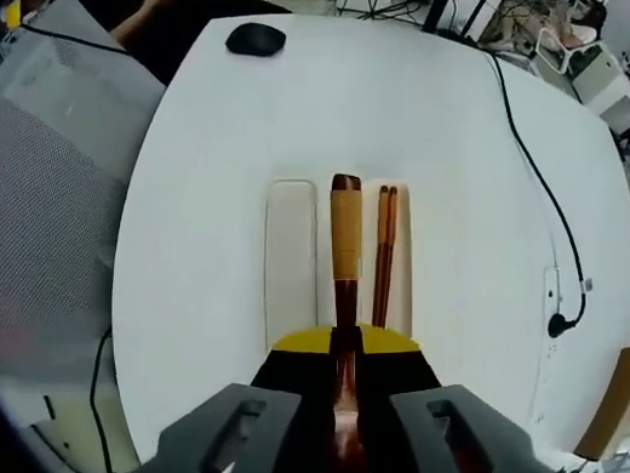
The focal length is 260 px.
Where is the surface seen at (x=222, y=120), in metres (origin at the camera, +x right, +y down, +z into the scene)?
(-0.122, -0.144, 0.288)

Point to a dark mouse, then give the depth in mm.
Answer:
(256, 39), 295 mm

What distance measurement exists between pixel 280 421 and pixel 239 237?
223 millimetres

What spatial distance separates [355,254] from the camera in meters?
0.132

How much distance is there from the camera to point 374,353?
0.085 metres

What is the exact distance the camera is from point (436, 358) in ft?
0.778

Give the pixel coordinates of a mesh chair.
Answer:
(30, 171)

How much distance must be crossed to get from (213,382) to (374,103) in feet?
1.273

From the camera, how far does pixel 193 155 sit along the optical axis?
27.7 centimetres

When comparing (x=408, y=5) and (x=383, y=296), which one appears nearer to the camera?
(x=383, y=296)

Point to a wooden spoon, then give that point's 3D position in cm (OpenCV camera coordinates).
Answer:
(345,246), at (1.6, 0.5, 13.2)

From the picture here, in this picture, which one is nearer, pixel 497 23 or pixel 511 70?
pixel 511 70

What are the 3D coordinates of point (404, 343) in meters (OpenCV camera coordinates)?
(0.034, 0.043, 0.090)

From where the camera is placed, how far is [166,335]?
235mm

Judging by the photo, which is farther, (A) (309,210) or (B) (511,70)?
(B) (511,70)

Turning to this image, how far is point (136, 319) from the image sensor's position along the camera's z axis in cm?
23.6

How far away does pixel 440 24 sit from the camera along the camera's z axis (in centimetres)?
124.6

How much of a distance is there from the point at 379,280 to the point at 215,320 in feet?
0.566

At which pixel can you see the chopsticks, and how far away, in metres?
(383, 256), 0.249 metres

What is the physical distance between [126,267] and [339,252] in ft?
0.887

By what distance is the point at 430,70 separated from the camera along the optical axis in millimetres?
319

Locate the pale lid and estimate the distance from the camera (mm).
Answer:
[291, 246], 259 mm
